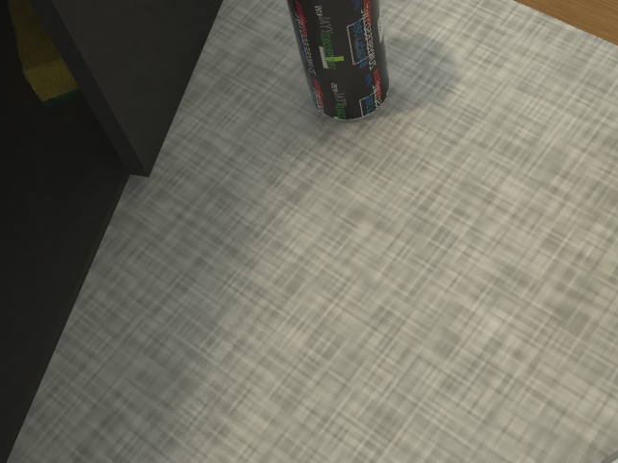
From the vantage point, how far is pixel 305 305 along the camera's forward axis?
1.828 ft

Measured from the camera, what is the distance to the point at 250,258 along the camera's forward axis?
578mm

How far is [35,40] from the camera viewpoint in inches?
24.89

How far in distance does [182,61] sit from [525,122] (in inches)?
9.01

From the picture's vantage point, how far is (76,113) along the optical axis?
646 mm

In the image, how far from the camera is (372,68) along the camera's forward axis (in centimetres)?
57.9

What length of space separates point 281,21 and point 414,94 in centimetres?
11.6

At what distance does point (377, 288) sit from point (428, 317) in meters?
0.04

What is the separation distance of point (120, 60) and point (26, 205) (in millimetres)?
126

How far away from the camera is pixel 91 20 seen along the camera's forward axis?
1.688 feet

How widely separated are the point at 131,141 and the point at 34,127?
0.10 metres

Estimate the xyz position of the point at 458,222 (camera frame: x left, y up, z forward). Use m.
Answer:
(-0.090, 0.005, 0.569)

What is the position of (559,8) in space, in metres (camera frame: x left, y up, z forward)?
(-0.447, 0.399, 1.686)

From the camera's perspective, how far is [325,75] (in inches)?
22.70

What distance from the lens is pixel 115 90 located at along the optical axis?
0.55 meters

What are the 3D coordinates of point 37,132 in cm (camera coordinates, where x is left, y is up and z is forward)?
(18.3, 6.7, 64.3)

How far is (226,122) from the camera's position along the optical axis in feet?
2.08
